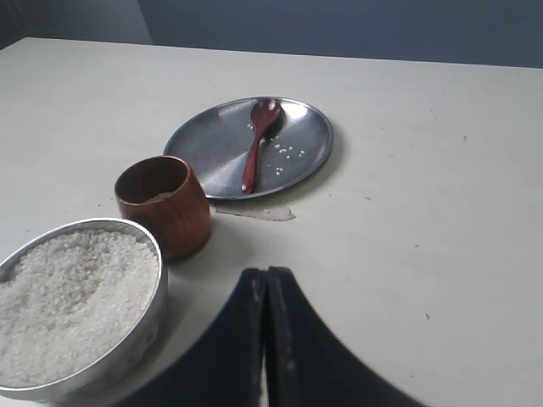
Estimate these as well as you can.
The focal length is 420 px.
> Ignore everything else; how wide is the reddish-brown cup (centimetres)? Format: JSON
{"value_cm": 6.0}
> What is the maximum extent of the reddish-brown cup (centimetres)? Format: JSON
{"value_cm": 9.2}
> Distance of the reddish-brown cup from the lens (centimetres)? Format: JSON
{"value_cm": 32.9}
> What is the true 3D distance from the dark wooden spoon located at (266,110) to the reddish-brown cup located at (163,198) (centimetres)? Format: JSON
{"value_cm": 23.9}
